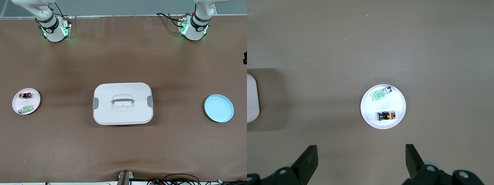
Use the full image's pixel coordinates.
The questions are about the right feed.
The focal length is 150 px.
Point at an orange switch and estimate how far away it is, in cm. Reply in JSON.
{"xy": [386, 115], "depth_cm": 59.1}
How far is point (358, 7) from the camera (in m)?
0.588
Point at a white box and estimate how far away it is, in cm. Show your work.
Position in the image: (251, 98)
Edges: (253, 77), (253, 120)
Size in pixels = 120 − 77 = 43 px
Physical size ≈ 16.8 cm
Distance from the camera = focal length × physical size / size in pixels = 150 × 16.8 / 43 = 58.6 cm
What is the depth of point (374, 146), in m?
0.635
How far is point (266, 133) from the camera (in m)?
0.618
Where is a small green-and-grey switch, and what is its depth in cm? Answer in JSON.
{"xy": [381, 94], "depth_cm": 58.9}
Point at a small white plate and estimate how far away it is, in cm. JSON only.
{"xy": [396, 101], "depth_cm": 62.0}
